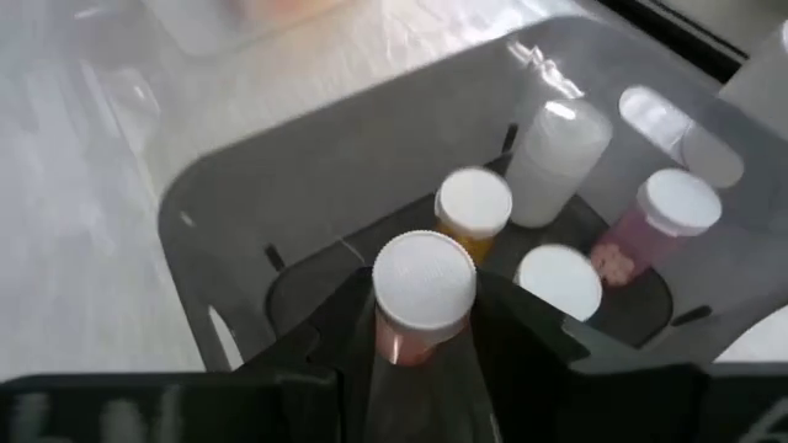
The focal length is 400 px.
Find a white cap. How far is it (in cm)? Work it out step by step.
Position in the image: (422, 270)
Edge pixels: (376, 260), (471, 304)
Apparent size = √((471 - 376)² + (304 - 260)²) = 105 px
Physical size ≈ 2.5 cm
Distance from the camera = focal length × physical size / apparent size = 400 × 2.5 / 105 = 9.5 cm
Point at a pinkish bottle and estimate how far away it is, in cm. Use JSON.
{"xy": [674, 211], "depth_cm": 14.1}
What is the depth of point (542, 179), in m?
0.18
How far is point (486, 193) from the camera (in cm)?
14.1
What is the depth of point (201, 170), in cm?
12.9
